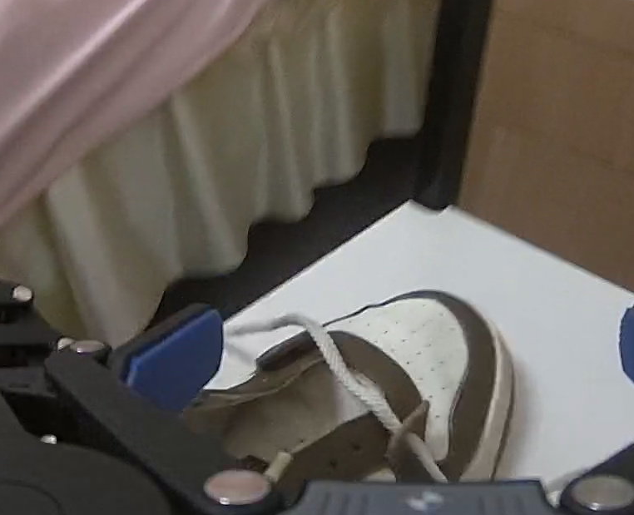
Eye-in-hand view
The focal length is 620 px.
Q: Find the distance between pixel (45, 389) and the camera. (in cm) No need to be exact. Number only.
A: 8
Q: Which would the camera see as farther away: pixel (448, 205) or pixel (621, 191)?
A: pixel (621, 191)
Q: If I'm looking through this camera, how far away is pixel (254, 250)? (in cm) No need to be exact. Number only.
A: 83
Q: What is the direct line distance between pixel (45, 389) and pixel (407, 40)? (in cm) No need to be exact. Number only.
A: 87
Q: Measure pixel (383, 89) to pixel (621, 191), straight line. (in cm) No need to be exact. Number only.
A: 38
